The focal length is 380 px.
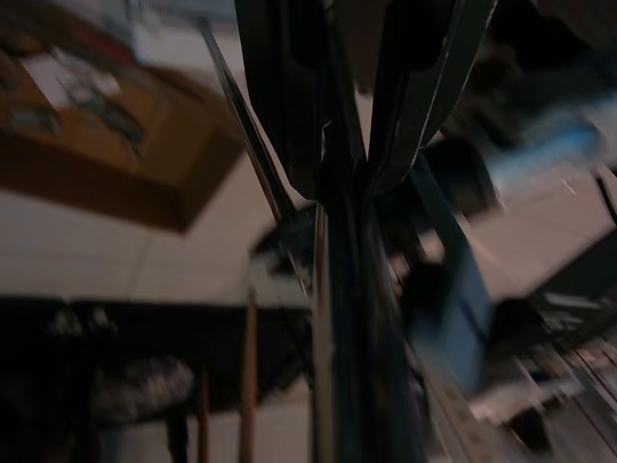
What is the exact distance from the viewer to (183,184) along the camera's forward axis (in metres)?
0.86

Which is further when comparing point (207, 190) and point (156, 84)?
point (207, 190)

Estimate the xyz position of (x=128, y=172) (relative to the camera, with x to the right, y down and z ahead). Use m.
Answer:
(-0.383, -0.138, 0.813)

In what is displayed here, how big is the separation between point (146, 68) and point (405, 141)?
2.236ft

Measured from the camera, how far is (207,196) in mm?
772

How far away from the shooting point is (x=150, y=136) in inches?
30.37

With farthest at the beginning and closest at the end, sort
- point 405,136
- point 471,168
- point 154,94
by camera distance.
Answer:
point 154,94, point 471,168, point 405,136

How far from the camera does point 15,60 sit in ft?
1.96

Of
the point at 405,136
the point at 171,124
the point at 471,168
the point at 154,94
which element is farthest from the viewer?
the point at 171,124

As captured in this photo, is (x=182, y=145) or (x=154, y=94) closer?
(x=154, y=94)

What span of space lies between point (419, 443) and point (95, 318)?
3.795 ft

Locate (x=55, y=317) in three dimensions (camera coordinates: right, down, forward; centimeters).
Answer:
(-68.7, 22.0, 103.1)

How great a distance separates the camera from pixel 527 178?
23.5 cm

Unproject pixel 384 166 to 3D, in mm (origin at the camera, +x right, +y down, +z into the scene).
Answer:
(17, -16, 86)

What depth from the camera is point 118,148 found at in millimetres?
769

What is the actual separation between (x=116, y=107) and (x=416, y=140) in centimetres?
76.5

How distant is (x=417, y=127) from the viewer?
75 mm

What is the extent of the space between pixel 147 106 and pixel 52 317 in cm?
68.3

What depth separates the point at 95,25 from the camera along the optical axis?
61.8 centimetres

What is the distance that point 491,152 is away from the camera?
232mm

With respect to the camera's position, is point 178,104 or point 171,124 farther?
point 171,124

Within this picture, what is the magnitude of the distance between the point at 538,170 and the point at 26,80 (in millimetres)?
750

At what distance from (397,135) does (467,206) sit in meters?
0.18
